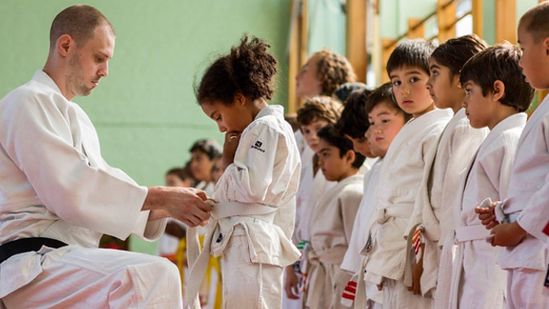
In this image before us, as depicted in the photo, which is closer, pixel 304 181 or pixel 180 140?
pixel 304 181

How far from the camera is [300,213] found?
4.89m

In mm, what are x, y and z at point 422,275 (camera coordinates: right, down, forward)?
(576, 472, 3035)

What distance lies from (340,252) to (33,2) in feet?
24.8

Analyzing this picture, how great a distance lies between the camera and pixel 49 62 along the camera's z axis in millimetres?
3102

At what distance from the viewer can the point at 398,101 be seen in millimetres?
3430

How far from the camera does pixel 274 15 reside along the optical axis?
1072 centimetres

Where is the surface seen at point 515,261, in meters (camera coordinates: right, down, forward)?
(0.72, 0.32, 2.32)

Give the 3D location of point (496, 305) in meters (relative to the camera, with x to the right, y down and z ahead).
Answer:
(0.74, 0.50, 2.60)

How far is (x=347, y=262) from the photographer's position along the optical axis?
12.0 feet

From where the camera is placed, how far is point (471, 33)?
4.05 m

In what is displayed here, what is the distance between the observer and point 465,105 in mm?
2801

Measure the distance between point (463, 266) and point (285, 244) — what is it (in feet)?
2.41

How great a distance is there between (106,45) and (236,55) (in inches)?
20.8

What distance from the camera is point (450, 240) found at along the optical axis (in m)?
2.84

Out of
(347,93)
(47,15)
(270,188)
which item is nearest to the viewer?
(270,188)

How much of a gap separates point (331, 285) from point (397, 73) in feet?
4.04

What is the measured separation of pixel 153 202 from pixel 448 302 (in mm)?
1118

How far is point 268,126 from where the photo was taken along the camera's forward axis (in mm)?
3043

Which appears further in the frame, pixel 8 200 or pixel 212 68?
pixel 212 68

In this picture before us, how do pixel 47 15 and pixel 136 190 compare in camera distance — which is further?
pixel 47 15

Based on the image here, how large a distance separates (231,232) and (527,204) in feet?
3.91

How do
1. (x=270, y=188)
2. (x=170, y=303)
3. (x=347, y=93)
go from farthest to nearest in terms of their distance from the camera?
(x=347, y=93)
(x=270, y=188)
(x=170, y=303)
